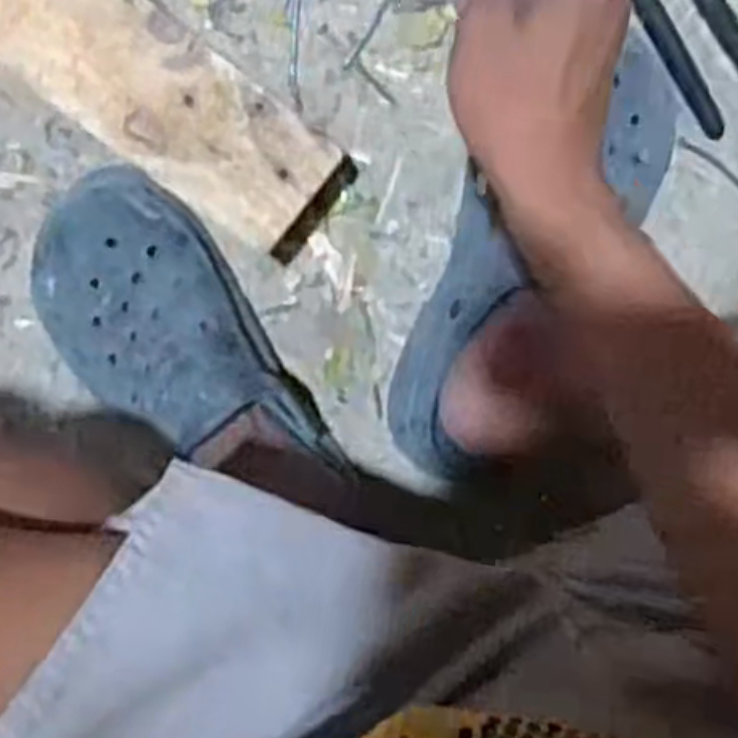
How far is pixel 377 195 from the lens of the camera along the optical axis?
68.7 centimetres

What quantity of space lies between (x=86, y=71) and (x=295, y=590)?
31.9cm

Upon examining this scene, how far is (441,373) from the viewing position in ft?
2.039

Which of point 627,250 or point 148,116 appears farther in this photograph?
point 148,116

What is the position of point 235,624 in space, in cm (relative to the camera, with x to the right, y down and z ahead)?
(-5.1, 9.8, 41.3)

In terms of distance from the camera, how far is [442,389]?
61.4 cm

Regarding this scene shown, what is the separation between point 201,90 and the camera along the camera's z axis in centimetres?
58.7

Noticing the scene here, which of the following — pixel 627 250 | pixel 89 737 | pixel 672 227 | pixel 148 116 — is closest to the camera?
pixel 89 737

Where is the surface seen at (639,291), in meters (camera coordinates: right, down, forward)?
(0.107, -0.031, 0.416)

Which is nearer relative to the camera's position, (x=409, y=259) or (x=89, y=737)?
(x=89, y=737)

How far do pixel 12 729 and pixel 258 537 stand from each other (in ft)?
0.393

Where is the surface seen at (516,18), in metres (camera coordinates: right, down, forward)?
(0.058, -0.138, 0.413)

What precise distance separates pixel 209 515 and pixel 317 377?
0.289 m

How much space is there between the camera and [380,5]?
0.662 m

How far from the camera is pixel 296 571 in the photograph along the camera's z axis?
1.440ft

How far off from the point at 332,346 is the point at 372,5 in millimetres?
219

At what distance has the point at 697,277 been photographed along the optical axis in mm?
696

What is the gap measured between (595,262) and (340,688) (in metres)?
0.198

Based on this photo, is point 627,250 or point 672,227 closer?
point 627,250

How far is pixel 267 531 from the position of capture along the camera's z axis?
436 millimetres

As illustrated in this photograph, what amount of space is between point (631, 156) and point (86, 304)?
13.21 inches

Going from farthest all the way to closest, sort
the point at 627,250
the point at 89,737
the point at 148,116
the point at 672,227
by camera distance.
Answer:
the point at 672,227 → the point at 148,116 → the point at 627,250 → the point at 89,737

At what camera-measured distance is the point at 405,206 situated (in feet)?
2.256
